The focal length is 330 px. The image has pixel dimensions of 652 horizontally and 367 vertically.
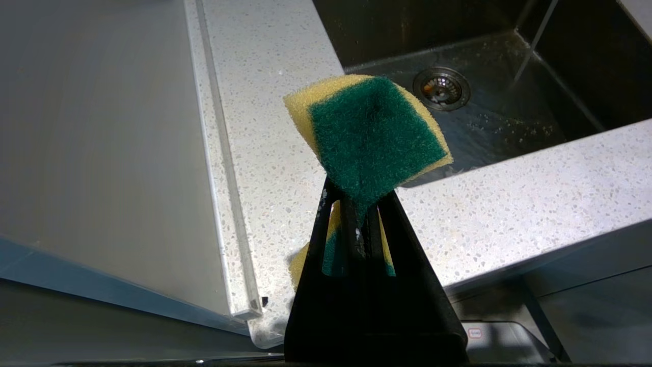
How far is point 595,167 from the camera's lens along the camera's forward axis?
0.297 m

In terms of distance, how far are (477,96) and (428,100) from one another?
0.105 m

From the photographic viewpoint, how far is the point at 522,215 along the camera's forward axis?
27.9 cm

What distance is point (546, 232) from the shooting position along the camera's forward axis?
27.2 cm

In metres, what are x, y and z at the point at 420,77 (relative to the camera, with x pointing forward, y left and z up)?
(0.706, -0.201, 0.237)

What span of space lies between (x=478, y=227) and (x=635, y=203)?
0.455 feet

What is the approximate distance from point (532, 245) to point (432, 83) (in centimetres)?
51.1

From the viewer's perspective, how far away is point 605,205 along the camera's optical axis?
280 mm

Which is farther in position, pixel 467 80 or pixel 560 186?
pixel 467 80

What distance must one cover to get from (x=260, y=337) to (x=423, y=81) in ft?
2.038

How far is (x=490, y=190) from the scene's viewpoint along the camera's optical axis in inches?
11.38

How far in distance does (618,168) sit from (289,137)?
304mm

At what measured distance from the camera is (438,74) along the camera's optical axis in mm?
710

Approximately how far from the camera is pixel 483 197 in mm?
287

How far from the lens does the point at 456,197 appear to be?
0.287 metres

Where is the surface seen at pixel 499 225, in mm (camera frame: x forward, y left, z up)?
(275, -145, -31)

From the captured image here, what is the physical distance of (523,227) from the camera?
274 mm

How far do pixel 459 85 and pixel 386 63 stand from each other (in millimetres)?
160

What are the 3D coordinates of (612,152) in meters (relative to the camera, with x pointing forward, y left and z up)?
(0.303, -0.265, 0.034)

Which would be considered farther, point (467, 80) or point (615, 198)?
point (467, 80)
